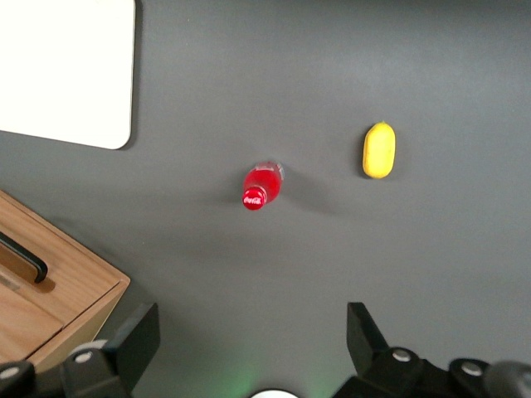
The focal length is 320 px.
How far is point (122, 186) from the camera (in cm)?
58.4
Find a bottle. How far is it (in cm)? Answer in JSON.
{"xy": [262, 182], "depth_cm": 40.0}
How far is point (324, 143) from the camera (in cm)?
53.0
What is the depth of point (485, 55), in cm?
47.7
